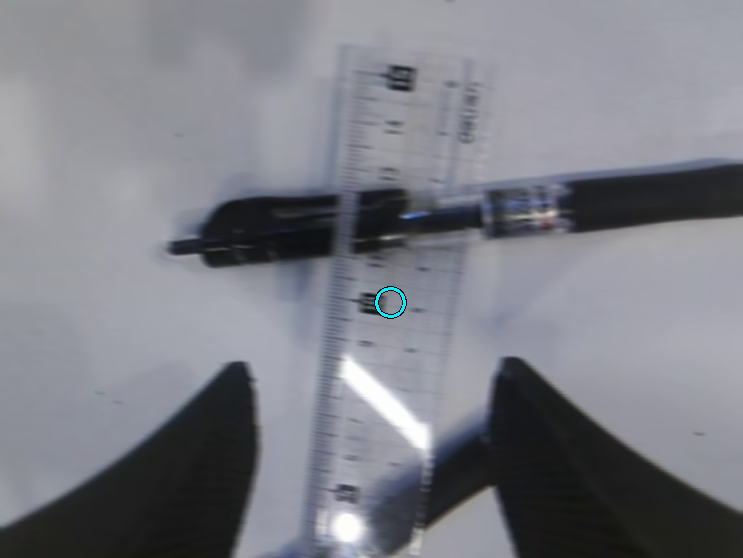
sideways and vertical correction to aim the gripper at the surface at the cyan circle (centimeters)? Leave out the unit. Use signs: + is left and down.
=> -1, -1
